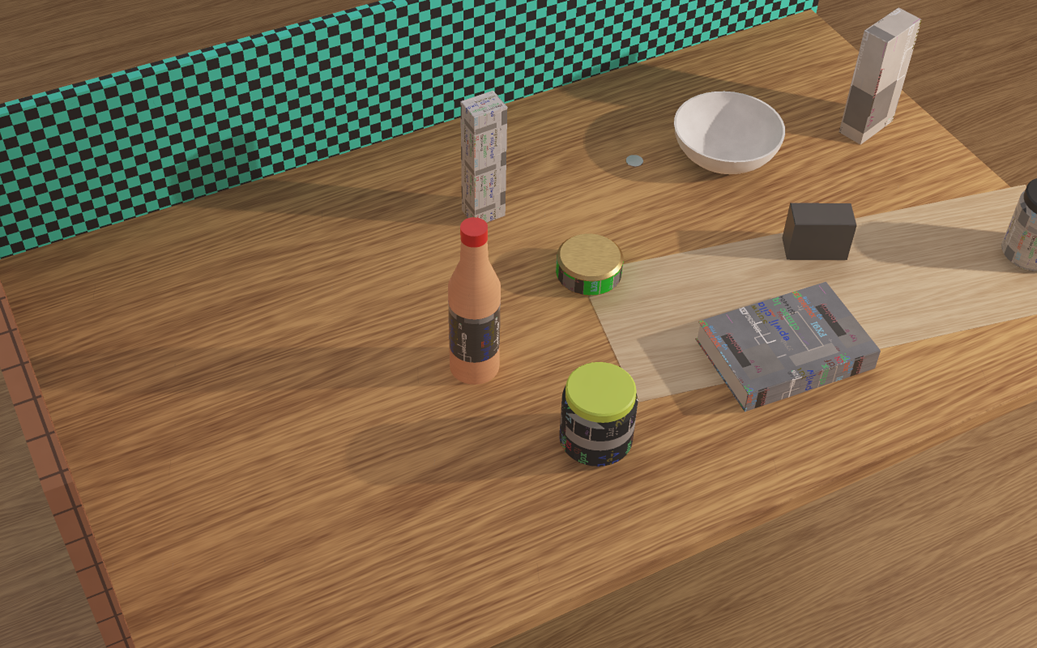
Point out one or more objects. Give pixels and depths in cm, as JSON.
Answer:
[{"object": "bowl", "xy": [728, 131], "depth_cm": 194.6}, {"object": "block", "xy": [819, 231], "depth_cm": 174.3}]

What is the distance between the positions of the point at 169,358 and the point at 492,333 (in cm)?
39.9

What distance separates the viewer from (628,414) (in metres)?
1.502

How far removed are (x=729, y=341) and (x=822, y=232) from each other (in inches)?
8.70

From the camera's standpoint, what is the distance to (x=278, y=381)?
5.329 feet

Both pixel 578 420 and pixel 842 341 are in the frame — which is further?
pixel 842 341

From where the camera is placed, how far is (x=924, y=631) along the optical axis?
8.147 ft

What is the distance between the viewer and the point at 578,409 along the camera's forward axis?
1488mm

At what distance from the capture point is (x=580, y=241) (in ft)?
5.728

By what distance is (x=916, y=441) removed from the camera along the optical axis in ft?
5.199

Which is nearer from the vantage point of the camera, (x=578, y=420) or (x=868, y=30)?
(x=578, y=420)

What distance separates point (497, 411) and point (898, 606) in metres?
1.243

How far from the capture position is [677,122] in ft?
6.245

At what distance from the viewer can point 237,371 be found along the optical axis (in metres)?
1.634

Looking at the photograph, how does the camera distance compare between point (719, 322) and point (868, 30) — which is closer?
point (719, 322)

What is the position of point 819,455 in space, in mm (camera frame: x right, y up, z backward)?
(346, -152, -1567)

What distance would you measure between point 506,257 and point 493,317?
0.232m

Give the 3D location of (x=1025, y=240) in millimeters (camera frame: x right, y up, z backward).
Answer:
(649, 106, -1744)
